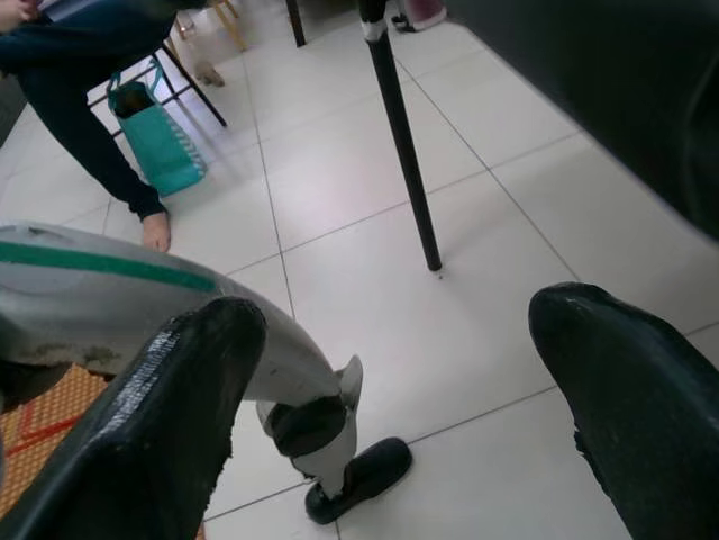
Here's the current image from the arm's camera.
Would you say the black table leg near column 403, row 147 lies more than 13 inches from where the camera is? Yes or no?
yes
Is it the spot at column 270, row 488 or the spot at column 457, row 316 that's farther from the camera?
the spot at column 457, row 316
Are the camera and the spot at column 438, row 425 separated by more than 16 inches? Yes or no?
yes
